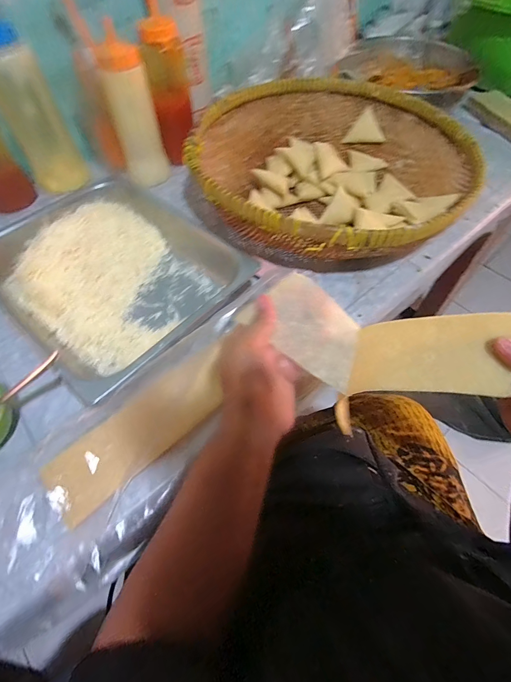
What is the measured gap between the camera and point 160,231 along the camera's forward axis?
20.54 inches

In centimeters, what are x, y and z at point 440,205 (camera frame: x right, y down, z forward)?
(27.7, -20.2, 50.1)

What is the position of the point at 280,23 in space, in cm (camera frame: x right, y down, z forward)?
(4.9, -62.6, 66.0)

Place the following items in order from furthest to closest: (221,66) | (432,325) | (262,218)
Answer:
(221,66), (262,218), (432,325)

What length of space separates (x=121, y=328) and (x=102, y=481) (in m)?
0.194

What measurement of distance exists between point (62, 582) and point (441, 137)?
803 millimetres

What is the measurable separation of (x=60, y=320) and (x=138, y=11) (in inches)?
21.55

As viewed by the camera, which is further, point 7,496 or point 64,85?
point 64,85

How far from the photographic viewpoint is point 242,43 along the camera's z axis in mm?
712

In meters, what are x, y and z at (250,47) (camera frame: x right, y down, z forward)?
(-0.010, -0.611, 0.696)

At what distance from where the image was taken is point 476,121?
2.428ft

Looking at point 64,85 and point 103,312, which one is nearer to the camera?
point 103,312

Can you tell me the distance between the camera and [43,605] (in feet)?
0.960

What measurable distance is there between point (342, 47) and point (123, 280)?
0.660 m

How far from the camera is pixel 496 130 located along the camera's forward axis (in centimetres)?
70.3

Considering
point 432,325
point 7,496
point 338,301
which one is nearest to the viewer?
point 432,325

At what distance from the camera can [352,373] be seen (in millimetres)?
311

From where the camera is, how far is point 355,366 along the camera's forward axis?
31.2 cm

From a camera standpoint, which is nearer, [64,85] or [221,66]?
[64,85]

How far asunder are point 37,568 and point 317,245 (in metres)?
0.434

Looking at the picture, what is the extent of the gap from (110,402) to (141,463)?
0.234 feet

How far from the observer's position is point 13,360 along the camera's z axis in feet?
1.382

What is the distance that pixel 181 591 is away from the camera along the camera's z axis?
0.792 feet
